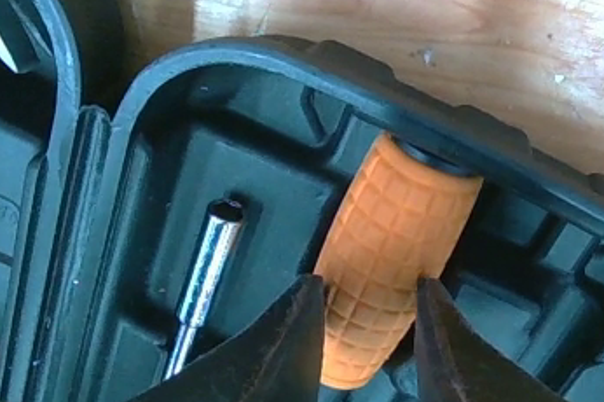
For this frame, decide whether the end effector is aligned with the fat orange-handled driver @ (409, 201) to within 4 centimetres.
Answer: Yes
